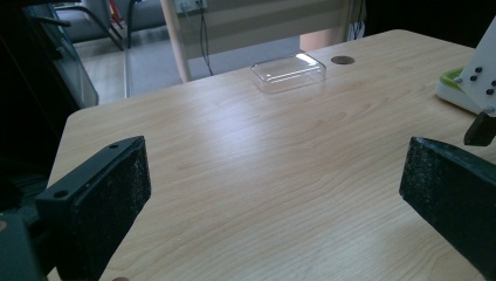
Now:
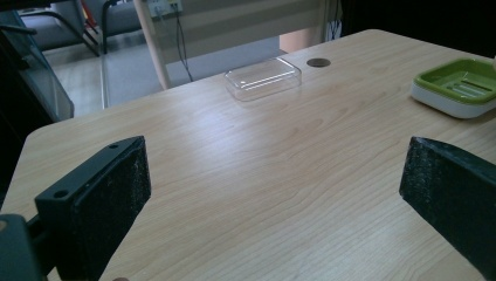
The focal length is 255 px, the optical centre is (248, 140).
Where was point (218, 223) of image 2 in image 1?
[245, 200]
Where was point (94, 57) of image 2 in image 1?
[118, 51]
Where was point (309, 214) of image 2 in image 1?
[332, 198]
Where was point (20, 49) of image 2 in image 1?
[54, 41]
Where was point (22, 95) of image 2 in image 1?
[55, 83]
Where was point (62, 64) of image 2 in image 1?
[89, 57]
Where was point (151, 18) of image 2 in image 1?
[176, 14]
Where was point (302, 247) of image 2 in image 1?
[325, 226]
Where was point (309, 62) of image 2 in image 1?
[333, 59]
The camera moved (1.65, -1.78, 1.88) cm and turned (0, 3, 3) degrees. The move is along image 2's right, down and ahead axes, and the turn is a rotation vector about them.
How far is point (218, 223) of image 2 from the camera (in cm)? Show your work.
In image 1: (245, 200)
Lens distortion: small
With the camera's turn undone = (245, 200) rotated by (0, -3, -3) degrees = (235, 201)
Parallax in y = 201 - 223 = -22 px
Pixels from centre = 201 - 140 = 61 px
Depth = (focal length × move down - pixels from centre × move ahead) / parallax = (255 × (-1.78) - 61 × 1.88) / (-22) = (-453.9 - 114.68) / (-22) = -568.58 / (-22) = 25.8 cm
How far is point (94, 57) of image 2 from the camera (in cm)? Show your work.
In image 1: (118, 51)
Lens distortion: small
With the camera's turn undone = (118, 51) rotated by (0, -3, -3) degrees = (96, 56)
Parallax in x = 96 - 94 = 2 px, too small to triangulate
Depth by eye ≈ 280.9 cm
